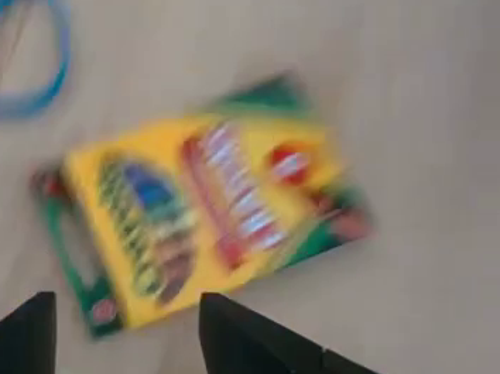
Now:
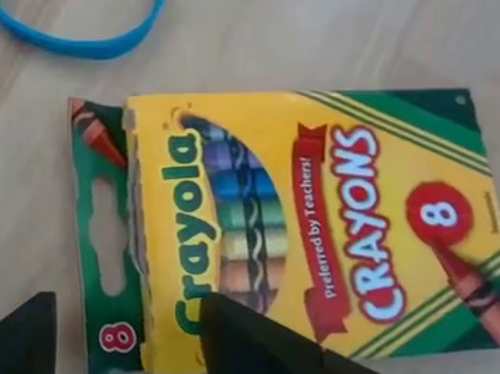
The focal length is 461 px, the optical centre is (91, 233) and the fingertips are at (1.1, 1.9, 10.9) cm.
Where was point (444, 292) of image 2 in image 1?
[310, 215]
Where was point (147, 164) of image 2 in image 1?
[88, 196]
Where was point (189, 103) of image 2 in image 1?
[106, 146]
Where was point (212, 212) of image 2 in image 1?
[141, 211]
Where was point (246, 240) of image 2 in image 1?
[169, 223]
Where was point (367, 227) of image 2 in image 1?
[243, 190]
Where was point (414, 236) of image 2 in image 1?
[276, 185]
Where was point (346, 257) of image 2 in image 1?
[234, 214]
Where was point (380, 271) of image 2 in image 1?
[259, 216]
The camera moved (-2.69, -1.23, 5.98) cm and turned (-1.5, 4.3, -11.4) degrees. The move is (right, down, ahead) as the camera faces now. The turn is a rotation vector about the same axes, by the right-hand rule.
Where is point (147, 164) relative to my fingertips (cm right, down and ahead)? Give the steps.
Match in image 1: (88, 196)
Lens distortion: small
With the camera's turn undone = (88, 196) rotated by (1.5, -4.3, 11.4) degrees = (62, 180)
Disparity in x = 62 - 147 = -85 px
Pixels from centre = 62 - 91 = -29 px
Depth = (focal length * move right - pixels from centre * move ahead) / disparity = (461 * (-2.69) - (-29) * 5.98) / (-85) = (-1240.09 - (-173.42)) / (-85) = -1066.67 / (-85) = 12.5 cm
Right of the camera = (x - centre x) * depth / focal length = (147 - 91) * 12.5 / 461 = 1.5 cm
Down from the camera = (y - centre y) * depth / focal length = (164 - 233) * 12.5 / 461 = -1.9 cm
From the fingertips = (right, down, depth) - fingertips = (1.5, -1.9, 12.5) - (1.1, 1.9, 10.9) = (0.4, -3.8, 1.6) cm
Between the fingers? no
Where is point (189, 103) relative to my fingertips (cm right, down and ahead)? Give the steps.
Match in image 1: (106, 146)
Lens distortion: small
With the camera's turn undone = (106, 146) rotated by (1.5, -4.3, 11.4) degrees = (90, 135)
Disparity in x = 90 - 189 = -99 px
Pixels from centre = 90 - 91 = -1 px
Depth = (focal length * move right - pixels from centre * move ahead) / disparity = (461 * (-2.69) - (-1) * 5.98) / (-99) = (-1240.09 - (-5.98)) / (-99) = -1234.11 / (-99) = 12.5 cm
Right of the camera = (x - centre x) * depth / focal length = (189 - 91) * 12.5 / 461 = 2.7 cm
Down from the camera = (y - centre y) * depth / focal length = (103 - 233) * 12.5 / 461 = -3.5 cm
From the fingertips = (right, down, depth) - fingertips = (2.7, -3.5, 12.5) - (1.1, 1.9, 10.9) = (1.6, -5.4, 1.6) cm
Between the fingers? no
